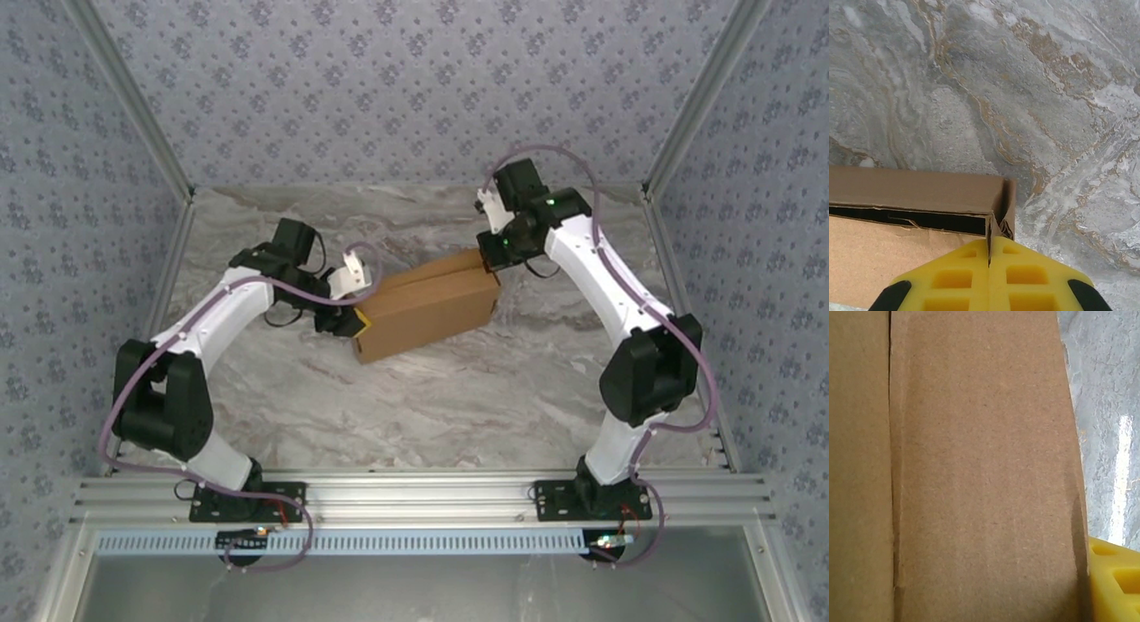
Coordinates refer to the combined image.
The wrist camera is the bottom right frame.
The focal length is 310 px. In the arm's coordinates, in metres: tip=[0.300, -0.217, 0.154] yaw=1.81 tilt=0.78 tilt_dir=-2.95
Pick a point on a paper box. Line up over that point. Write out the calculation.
Paper box: pixel (967, 442)
Spot straight below the gripper: (990, 553)
Gap right in the image ≈ -0.007 m
Gap up in the image ≈ 0.026 m
Image right, in the arm's axes = (cos(yaw), sin(yaw)) = (cos(1.81), sin(1.81)) = (-0.237, 0.972)
Image up, in the arm's axes = (-sin(yaw), cos(yaw)) = (-0.972, -0.237)
Move = gap right × image right + gap up × image up = -0.007 × (-0.237, 0.972) + 0.026 × (-0.972, -0.237) = (-0.024, -0.013) m
Goal = tip + move = (0.300, -0.217) + (-0.024, -0.013) = (0.276, -0.230) m
Length of the move = √((-0.024)² + (-0.013)²) = 0.027 m
Lined up before the move (within 0.02 m)? 0.027 ≥ 0.02, so no
